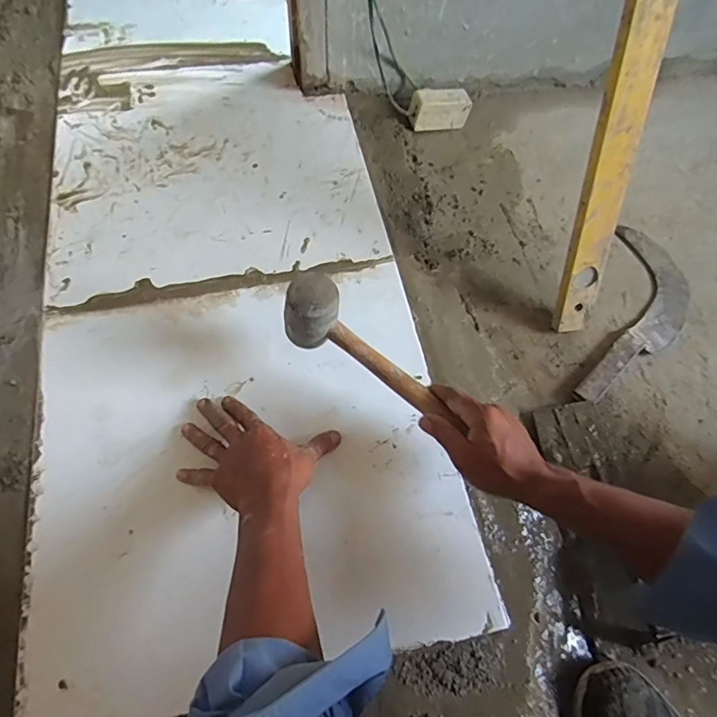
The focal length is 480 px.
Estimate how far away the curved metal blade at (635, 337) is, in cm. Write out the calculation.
Edge pixels: (639, 231), (594, 403)
Actual span ≈ 27.0 cm
Span in the image = √((639 - 594)² + (403 - 231)²) = 178 px
Depth = focal length × actual span / span in the image = 480 × 27.0 / 178 = 72.8 cm
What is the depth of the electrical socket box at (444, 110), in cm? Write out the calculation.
Edge pixels: (408, 108), (471, 108)
Actual span ≈ 11.7 cm
Span in the image = 471 - 408 = 63 px
Depth = focal length × actual span / span in the image = 480 × 11.7 / 63 = 89.1 cm
